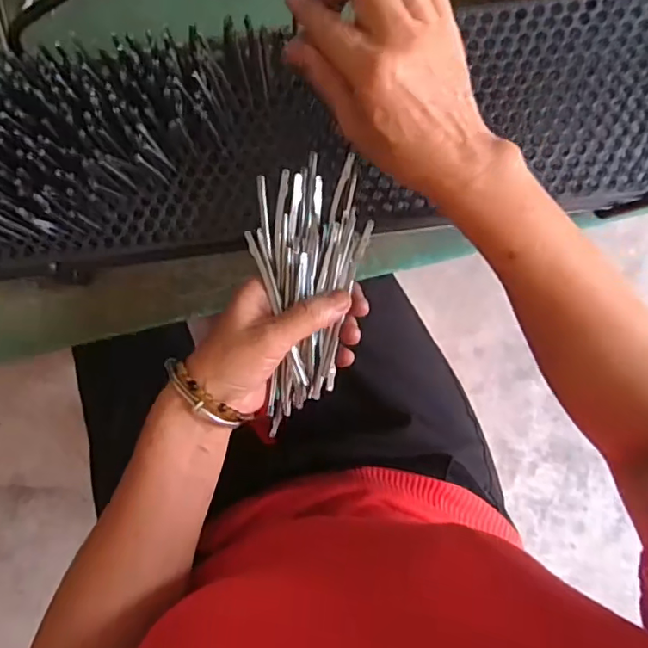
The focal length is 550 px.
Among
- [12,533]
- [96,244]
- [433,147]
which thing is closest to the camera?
[433,147]

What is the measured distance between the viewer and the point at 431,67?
0.295 meters

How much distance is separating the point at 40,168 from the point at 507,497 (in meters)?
1.048

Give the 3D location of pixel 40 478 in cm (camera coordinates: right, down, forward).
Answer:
(-59.2, 31.9, 110.2)

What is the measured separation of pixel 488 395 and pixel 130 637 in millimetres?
892

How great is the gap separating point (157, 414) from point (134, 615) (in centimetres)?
12.3

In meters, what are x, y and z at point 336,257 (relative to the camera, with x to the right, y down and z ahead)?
(0.006, -0.043, 0.355)

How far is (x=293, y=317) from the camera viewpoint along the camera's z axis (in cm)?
33.8

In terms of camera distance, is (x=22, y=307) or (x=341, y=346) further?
(x=22, y=307)

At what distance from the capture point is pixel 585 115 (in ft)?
1.291

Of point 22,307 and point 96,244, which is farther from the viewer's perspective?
point 22,307

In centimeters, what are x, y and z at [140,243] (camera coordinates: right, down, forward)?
(-13.4, -5.8, 38.9)

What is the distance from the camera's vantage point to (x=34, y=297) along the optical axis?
0.470m

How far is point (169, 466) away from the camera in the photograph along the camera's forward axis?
0.344 metres

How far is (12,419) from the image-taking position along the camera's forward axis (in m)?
1.106

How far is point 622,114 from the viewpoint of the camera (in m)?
0.400

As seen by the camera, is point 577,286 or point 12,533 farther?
point 12,533

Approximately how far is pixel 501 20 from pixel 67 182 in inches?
12.32

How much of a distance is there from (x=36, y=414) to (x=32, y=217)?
906 millimetres

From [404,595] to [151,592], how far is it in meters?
0.161

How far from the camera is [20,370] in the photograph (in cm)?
111.0

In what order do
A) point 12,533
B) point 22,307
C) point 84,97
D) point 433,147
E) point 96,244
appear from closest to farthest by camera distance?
point 433,147 → point 84,97 → point 96,244 → point 22,307 → point 12,533

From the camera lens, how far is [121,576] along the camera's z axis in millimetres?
331
